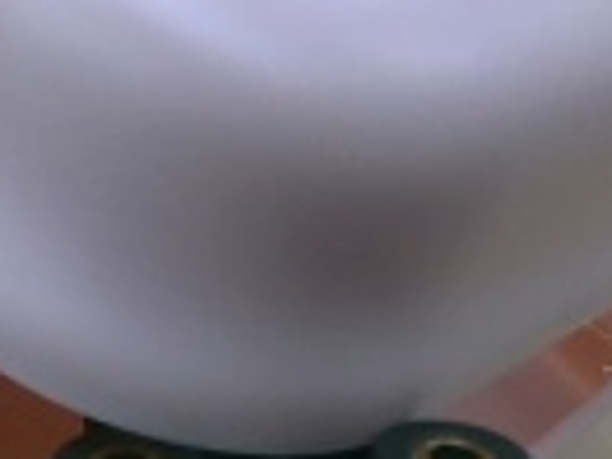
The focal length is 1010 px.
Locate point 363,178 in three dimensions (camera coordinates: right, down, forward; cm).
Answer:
(0.4, -0.4, 7.2)

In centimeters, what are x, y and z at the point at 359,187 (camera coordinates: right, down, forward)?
(0.3, -0.3, 7.2)

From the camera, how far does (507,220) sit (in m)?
0.08

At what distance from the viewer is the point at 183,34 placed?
0.07 metres

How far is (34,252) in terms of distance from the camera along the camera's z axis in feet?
0.25

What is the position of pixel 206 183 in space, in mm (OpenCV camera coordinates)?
(-7, -3, 70)

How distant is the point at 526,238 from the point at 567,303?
0.02 metres

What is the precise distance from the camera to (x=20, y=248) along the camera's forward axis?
0.08 metres

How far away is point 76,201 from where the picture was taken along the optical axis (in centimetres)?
7.4

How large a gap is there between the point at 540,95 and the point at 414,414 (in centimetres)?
2.8

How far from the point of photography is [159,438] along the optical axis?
0.08 m

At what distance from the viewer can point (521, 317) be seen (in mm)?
94

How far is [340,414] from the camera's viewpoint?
0.08 metres

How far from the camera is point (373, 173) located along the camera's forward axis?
0.07 m

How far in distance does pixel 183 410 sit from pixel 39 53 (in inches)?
1.15
